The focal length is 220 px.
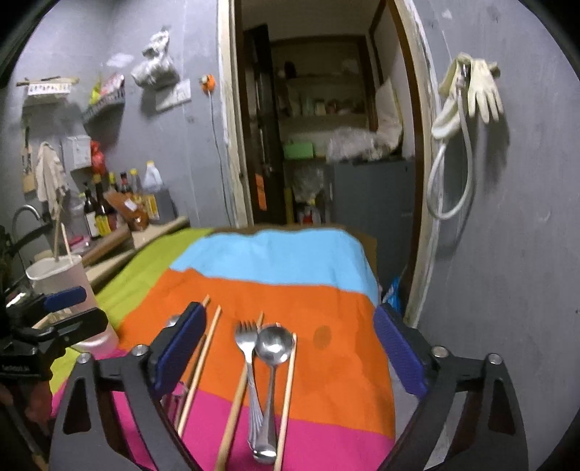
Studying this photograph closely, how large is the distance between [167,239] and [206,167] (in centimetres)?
33.7

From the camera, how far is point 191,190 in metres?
0.792

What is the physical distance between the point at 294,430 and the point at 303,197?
1951 millimetres

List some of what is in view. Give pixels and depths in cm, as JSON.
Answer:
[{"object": "fork", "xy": [246, 344], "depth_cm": 21.7}, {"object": "striped cloth", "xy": [336, 362], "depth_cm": 19.4}, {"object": "round spoon", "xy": [274, 344], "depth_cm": 21.8}]

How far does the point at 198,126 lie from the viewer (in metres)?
0.691

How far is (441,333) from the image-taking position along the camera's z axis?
0.742m

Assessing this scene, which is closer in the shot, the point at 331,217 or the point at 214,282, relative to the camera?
the point at 214,282

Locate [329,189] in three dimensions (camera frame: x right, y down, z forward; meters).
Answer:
(0.238, -0.297, 1.227)

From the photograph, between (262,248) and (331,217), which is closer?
(262,248)

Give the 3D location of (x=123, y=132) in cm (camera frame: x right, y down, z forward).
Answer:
(-75.5, -50.5, 72.0)

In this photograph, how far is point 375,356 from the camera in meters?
0.200

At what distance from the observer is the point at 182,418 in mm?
136

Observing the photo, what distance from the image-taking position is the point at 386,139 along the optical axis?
3.523ft

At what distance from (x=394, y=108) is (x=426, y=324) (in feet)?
4.286

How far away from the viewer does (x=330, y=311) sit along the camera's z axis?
0.263 metres

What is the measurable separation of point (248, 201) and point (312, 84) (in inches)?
60.74

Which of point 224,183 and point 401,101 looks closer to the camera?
point 224,183

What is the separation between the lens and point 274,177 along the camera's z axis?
4.975ft
